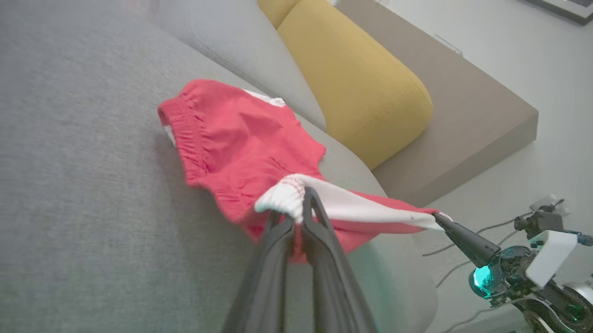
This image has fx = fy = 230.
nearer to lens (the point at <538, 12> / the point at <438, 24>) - The point at <538, 12>.
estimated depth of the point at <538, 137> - 89.0 cm.
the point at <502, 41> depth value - 109.3 cm.
